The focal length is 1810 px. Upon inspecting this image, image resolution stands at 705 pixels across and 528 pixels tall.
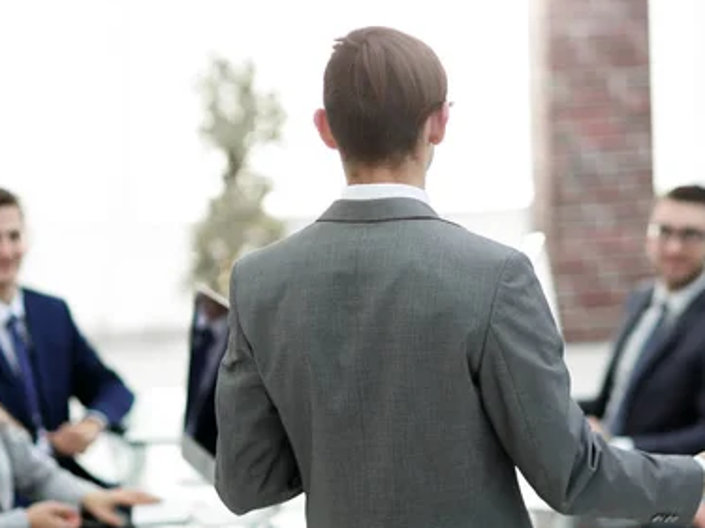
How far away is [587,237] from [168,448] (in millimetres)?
4467

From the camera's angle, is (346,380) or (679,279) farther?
(679,279)

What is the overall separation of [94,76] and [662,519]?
7.05 m

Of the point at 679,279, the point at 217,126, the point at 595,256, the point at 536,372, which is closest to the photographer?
the point at 536,372

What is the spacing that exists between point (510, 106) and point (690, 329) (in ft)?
15.7

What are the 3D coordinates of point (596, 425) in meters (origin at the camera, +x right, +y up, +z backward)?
(0.63, -0.41, -4.63)

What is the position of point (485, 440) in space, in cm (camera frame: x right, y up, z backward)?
(17, -22, -225)

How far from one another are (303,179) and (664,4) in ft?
6.65

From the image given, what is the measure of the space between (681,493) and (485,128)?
22.5 ft

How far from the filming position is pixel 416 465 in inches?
88.2

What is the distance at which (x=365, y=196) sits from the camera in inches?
89.0

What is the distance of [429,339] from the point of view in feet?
7.24

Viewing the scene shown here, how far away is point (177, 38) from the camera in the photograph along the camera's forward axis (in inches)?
356

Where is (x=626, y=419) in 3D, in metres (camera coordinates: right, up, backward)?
(0.69, -0.39, -4.51)

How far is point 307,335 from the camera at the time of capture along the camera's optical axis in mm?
2273

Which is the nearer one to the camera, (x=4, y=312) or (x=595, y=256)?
(x=4, y=312)

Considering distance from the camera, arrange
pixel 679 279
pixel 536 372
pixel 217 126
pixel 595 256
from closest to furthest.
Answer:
1. pixel 536 372
2. pixel 679 279
3. pixel 217 126
4. pixel 595 256

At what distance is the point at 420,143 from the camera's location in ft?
7.39

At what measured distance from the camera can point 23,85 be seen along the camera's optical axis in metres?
9.03

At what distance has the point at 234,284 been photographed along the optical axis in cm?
236

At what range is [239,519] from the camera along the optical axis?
3905 mm

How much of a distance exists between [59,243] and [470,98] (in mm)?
2201

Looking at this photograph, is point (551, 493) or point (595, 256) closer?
point (551, 493)
